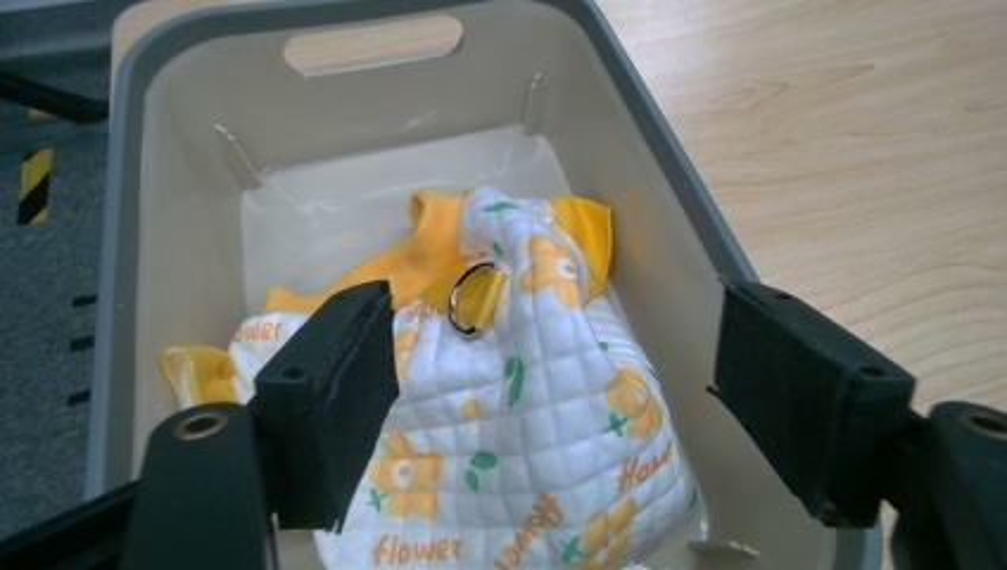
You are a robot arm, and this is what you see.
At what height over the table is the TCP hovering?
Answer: 12.6 cm.
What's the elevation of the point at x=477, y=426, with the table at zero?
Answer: 6.3 cm.
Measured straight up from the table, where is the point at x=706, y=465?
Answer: 2.3 cm.
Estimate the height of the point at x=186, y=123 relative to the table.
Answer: 5.8 cm.
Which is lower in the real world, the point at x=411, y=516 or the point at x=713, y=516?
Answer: The point at x=713, y=516.
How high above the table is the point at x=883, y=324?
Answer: 0.0 cm.
